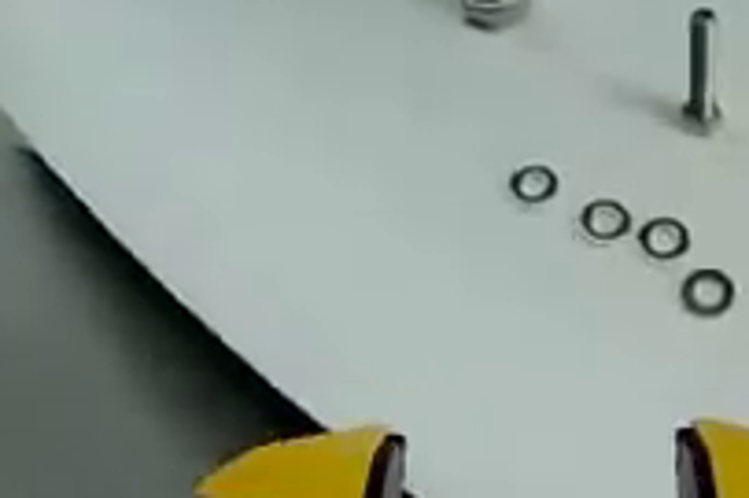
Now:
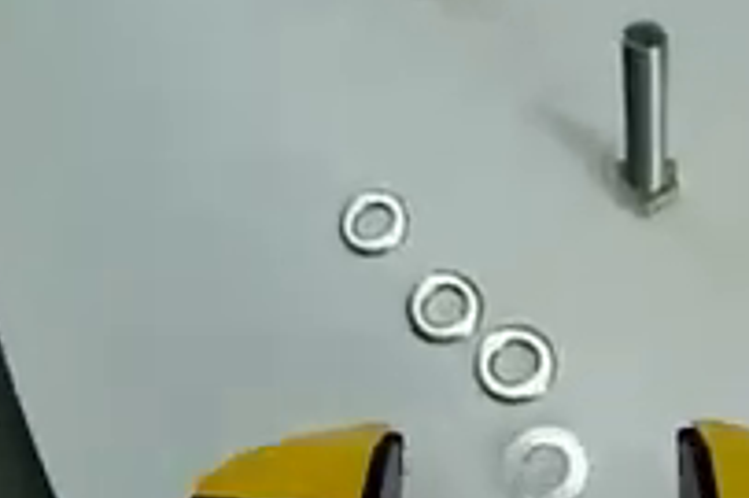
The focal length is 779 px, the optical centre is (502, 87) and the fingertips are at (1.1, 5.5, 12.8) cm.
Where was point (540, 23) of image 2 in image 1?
[589, 38]
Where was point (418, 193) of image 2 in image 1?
[556, 157]
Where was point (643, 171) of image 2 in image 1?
[702, 112]
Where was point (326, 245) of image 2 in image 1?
[504, 204]
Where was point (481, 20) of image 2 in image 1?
[545, 44]
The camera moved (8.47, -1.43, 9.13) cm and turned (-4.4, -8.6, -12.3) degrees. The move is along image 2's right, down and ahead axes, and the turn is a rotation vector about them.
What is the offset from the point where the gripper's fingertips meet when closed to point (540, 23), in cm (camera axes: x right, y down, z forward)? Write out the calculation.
Same point in image 1: (589, 38)
Lens distortion: small
With the camera's turn undone = (589, 38) rotated by (4.4, 8.6, 12.3) degrees = (726, 9)
Shift in x = 726 - 540 = 186 px
Pixels from centre = 726 - 502 = 224 px
Depth = (focal length × move right - pixels from centre × move ahead) / shift = (779 × 8.47 - 224 × 9.13) / 186 = (6598.13 - 2045.12) / 186 = 4553.01 / 186 = 24.5 cm
Right of the camera = (x - centre x) × depth / focal length = (540 - 502) × 24.5 / 779 = 1.2 cm
Down from the camera = (y - centre y) × depth / focal length = (23 - 87) × 24.5 / 779 = -2.0 cm
Offset = (right, down, depth) - fingertips = (1.2, -2.0, 24.5) - (1.1, 5.5, 12.8) = (0.1, -7.5, 11.7) cm
Between the fingers? no
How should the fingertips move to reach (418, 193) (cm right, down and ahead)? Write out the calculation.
Same point in image 1: (556, 157)
Lens distortion: small
With the camera's turn undone = (556, 157) rotated by (4.4, 8.6, 12.3) degrees = (664, 121)
Shift in x = 664 - 418 = 246 px
Pixels from centre = 664 - 502 = 162 px
Depth = (focal length × move right - pixels from centre × move ahead) / shift = (779 × 8.47 - 162 × 9.13) / 246 = (6598.13 - 1479.06) / 246 = 5119.07 / 246 = 20.8 cm
Right of the camera = (x - centre x) × depth / focal length = (418 - 502) × 20.8 / 779 = -2.2 cm
Down from the camera = (y - centre y) × depth / focal length = (193 - 87) × 20.8 / 779 = 2.8 cm
Offset = (right, down, depth) - fingertips = (-2.2, 2.8, 20.8) - (1.1, 5.5, 12.8) = (-3.3, -2.7, 8.0) cm
Between the fingers? no
